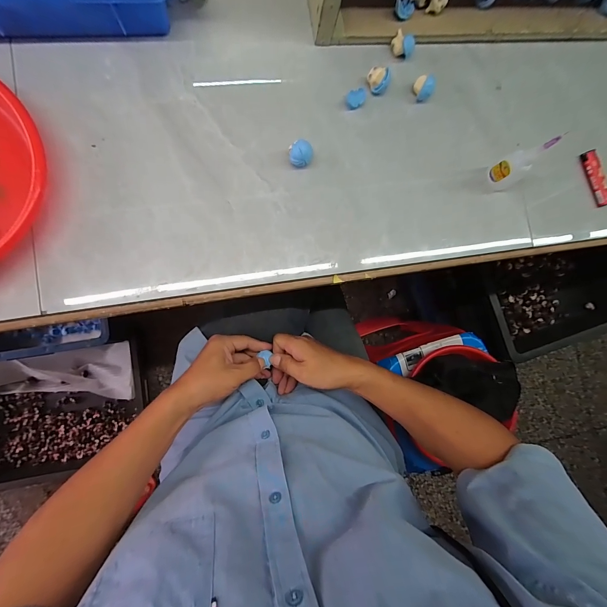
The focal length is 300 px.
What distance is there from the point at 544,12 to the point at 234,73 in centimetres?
43.1

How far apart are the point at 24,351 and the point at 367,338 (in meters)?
1.005

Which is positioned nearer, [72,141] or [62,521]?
[62,521]

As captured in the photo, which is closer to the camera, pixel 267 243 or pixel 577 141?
pixel 267 243

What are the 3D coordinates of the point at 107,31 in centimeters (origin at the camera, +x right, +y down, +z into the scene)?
(-21.8, -30.2, 33.7)

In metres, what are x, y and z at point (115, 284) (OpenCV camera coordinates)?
(-0.209, -0.021, 0.335)

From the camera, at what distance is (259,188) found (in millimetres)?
364

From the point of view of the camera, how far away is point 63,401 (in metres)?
0.939

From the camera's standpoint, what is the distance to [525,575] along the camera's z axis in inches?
9.32

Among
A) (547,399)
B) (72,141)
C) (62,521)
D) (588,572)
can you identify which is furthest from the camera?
(547,399)

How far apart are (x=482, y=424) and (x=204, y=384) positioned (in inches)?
14.02

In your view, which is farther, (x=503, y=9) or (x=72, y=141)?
(x=503, y=9)

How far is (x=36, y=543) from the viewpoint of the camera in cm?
27.1

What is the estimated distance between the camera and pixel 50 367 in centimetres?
92.5

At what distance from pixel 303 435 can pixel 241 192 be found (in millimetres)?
306

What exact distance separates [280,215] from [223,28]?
0.791 feet

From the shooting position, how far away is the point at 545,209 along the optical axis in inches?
18.65

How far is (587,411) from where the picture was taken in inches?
47.16

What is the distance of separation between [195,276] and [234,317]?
4.77 inches

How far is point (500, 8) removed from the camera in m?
0.409

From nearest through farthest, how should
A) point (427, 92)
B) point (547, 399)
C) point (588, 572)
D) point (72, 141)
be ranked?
1. point (588, 572)
2. point (72, 141)
3. point (427, 92)
4. point (547, 399)

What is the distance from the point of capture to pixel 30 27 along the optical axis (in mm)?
321

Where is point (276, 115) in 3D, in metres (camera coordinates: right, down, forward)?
(-0.033, -0.229, 0.369)
